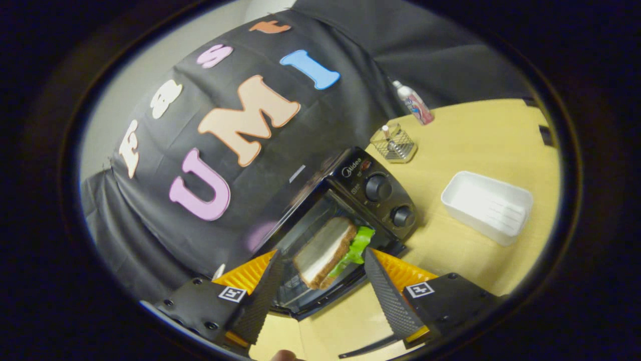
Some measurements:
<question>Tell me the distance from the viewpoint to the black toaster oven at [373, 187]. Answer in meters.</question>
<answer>0.174 meters</answer>
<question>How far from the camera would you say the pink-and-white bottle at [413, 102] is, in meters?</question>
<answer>0.404 meters</answer>
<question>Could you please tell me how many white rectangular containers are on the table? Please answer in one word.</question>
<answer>One</answer>
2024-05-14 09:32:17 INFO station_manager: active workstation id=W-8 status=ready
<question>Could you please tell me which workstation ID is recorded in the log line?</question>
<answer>The workstation ID recorded in the log line is W-8.</answer>
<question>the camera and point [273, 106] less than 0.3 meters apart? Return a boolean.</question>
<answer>false</answer>
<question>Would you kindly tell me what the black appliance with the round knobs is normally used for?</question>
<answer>It is normally used for toasting, baking or heating food.</answer>
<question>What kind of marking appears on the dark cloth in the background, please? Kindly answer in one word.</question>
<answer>Letters</answer>
